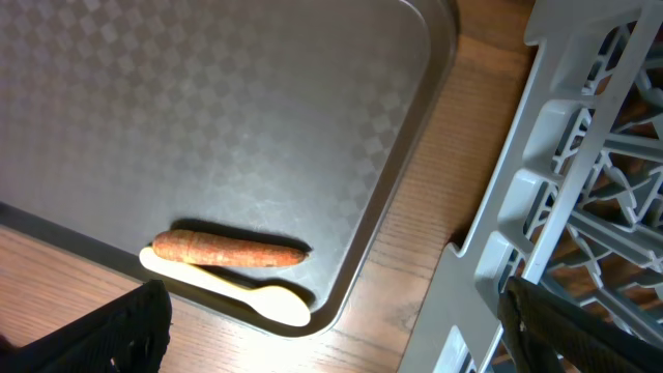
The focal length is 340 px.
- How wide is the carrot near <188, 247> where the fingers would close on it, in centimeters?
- 2.1 cm
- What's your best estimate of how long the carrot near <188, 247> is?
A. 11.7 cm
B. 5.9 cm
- A. 11.7 cm
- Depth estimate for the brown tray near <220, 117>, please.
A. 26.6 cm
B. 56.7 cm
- A. 26.6 cm
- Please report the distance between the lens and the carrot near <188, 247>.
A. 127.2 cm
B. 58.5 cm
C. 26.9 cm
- C. 26.9 cm
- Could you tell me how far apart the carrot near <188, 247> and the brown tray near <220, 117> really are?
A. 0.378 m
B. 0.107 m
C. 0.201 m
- B. 0.107 m
